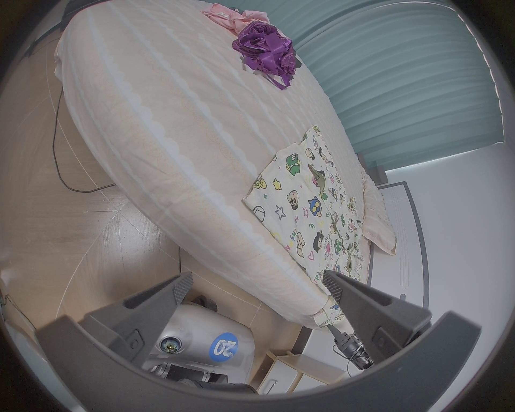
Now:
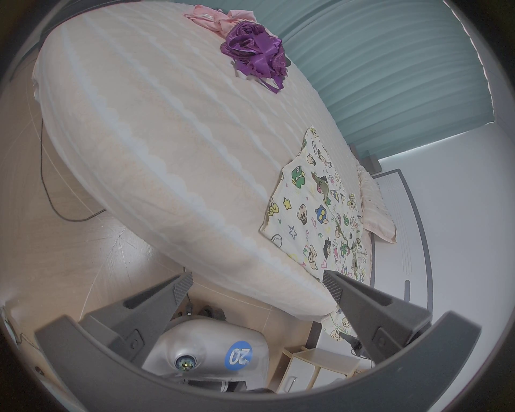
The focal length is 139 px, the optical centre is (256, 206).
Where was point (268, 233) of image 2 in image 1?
[250, 203]
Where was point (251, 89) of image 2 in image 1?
[256, 82]
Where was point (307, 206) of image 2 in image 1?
[299, 194]
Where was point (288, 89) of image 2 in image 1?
[295, 89]
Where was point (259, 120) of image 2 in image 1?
[259, 108]
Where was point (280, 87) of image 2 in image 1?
[287, 84]
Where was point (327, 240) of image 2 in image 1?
[320, 233]
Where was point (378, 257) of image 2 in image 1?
[375, 267]
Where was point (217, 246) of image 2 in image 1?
[199, 210]
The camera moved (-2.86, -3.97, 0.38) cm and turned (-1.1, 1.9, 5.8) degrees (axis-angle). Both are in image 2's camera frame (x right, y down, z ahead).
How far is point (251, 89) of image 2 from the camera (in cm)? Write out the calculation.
In image 1: (256, 82)
Lens distortion: too large to triangulate
Depth ≈ 26.1 cm
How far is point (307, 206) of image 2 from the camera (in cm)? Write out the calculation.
In image 1: (299, 194)
Lens distortion: small
With the camera's turn undone = (299, 194) rotated by (1.1, -1.9, -5.8) degrees = (293, 187)
Shift in y = 187 - 206 = -19 px
Pixels from centre = 187 - 206 = -19 px
Depth = (focal length · move down - pixels from centre · move ahead) / shift = (139 · (-3.97) - (-19) · 0.38) / (-19) = (-551.83 - (-7.22)) / (-19) = -544.61 / (-19) = 28.7 cm
